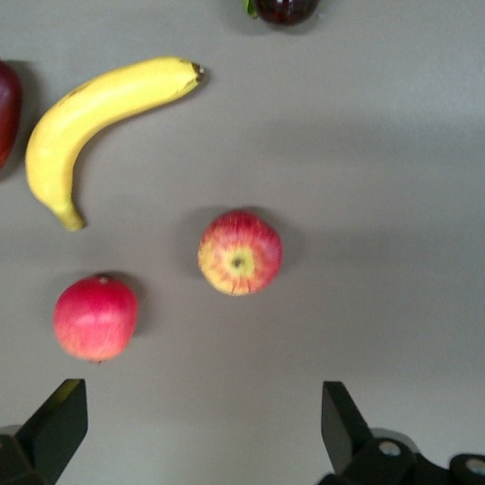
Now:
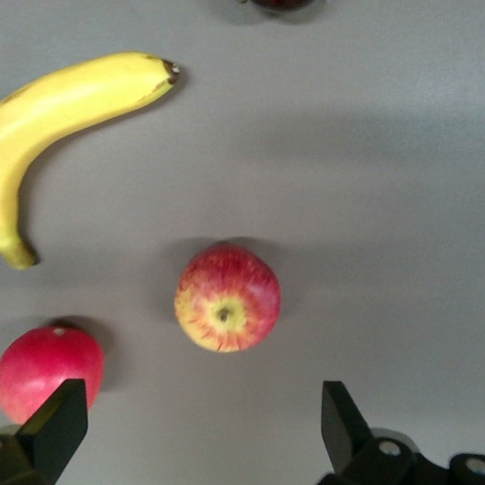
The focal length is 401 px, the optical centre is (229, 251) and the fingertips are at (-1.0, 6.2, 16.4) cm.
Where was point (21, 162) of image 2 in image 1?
[79, 143]
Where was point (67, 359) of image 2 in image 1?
[111, 301]
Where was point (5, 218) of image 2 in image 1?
[64, 187]
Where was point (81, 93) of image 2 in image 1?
[129, 88]
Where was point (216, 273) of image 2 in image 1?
[231, 229]
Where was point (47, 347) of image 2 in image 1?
[95, 291]
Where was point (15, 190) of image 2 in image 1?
[72, 166]
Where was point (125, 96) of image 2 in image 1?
[162, 91]
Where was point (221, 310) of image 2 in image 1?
[235, 260]
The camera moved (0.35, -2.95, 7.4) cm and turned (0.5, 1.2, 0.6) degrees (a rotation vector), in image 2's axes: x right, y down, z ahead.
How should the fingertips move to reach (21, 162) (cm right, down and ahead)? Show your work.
In image 1: (79, 143)
Lens distortion: small
Corrected for the turn = (79, 143) rotated by (-0.5, -1.2, -0.6) degrees = (69, 148)
Disparity in x = 69 - 21 = 48 px
Pixels from centre = 69 - 229 = -160 px
Depth = (focal length * move right - pixels from centre * move ahead) / disparity = (401 * 0.35 - (-160) * 7.4) / 48 = (140.35 - (-1184)) / 48 = 1324.35 / 48 = 27.6 cm
Right of the camera = (x - centre x) * depth / focal length = (21 - 229) * 27.6 / 401 = -14.3 cm
Down from the camera = (y - centre y) * depth / focal length = (162 - 251) * 27.6 / 401 = -6.1 cm
Offset = (right, down, depth) - fingertips = (-14.3, -6.1, 27.6) - (-1.0, 6.2, 16.4) = (-13.3, -12.3, 11.2) cm
Is that point where the fingertips would close? no
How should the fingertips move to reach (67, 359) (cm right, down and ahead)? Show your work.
In image 1: (111, 301)
Lens distortion: small
Corrected for the turn = (111, 301) rotated by (-0.5, -1.2, -0.6) degrees = (102, 306)
Disparity in y = 306 - 359 = -53 px
Pixels from centre = 306 - 251 = 55 px
Depth = (focal length * move down - pixels from centre * move ahead) / disparity = (401 * (-2.95) - 55 * 7.4) / (-53) = (-1182.95 - 407) / (-53) = -1589.95 / (-53) = 30.0 cm
Right of the camera = (x - centre x) * depth / focal length = (67 - 229) * 30.0 / 401 = -12.1 cm
Down from the camera = (y - centre y) * depth / focal length = (359 - 251) * 30.0 / 401 = 8.1 cm
Offset = (right, down, depth) - fingertips = (-12.1, 8.1, 30.0) - (-1.0, 6.2, 16.4) = (-11.1, 1.9, 13.6) cm
Is that point where the fingertips would close? no
